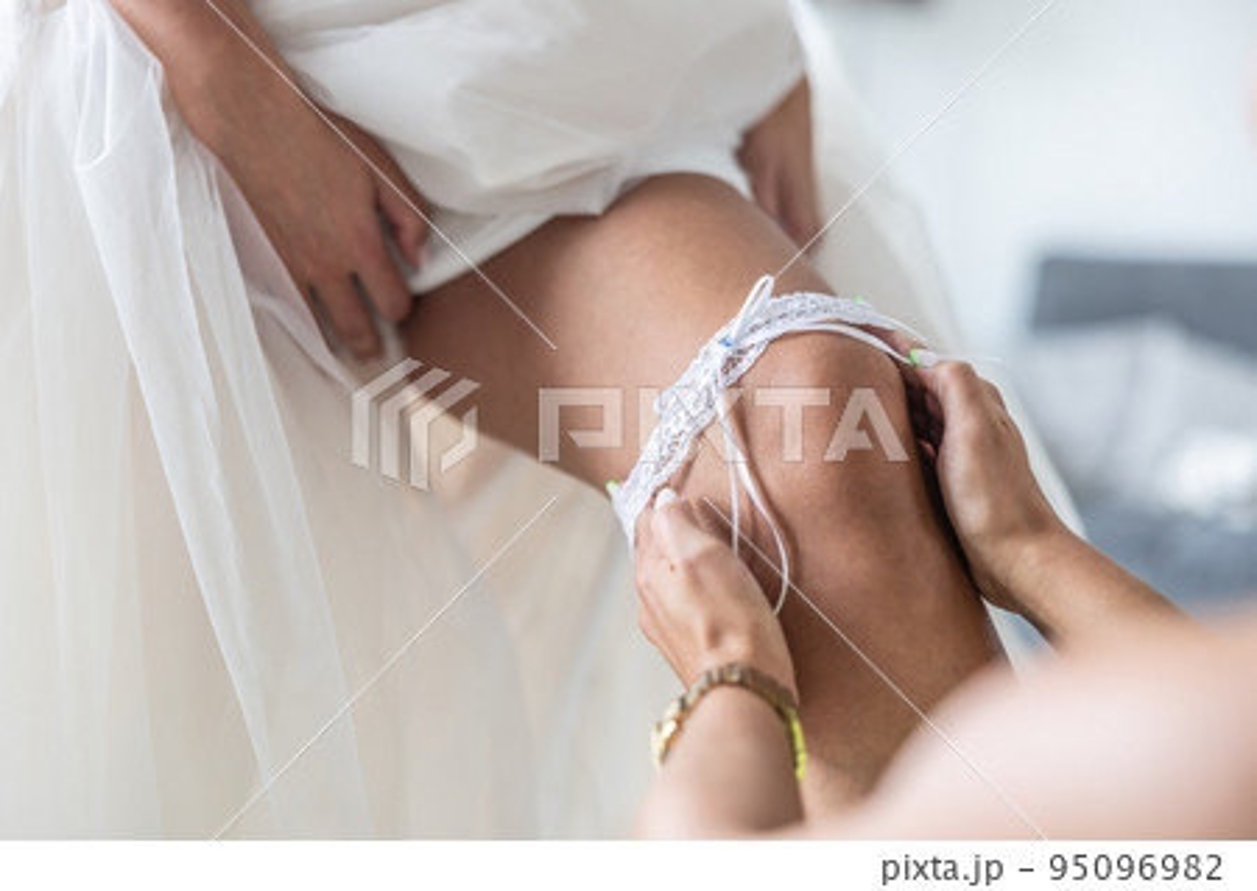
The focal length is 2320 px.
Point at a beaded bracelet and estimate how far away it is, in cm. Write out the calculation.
Pixel: (744, 682)
Opposite edges: (655, 724), (797, 708)
Size in the image = √((797 - 655)² + (724 - 708)²) = 143 px
Actual size ≈ 6.5 cm
Depth = focal length · actual size / size in the image = 2320 · 6.5 / 143 = 105.5 cm
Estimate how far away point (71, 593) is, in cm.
117.2
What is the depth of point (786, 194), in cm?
150.5
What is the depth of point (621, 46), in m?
1.275
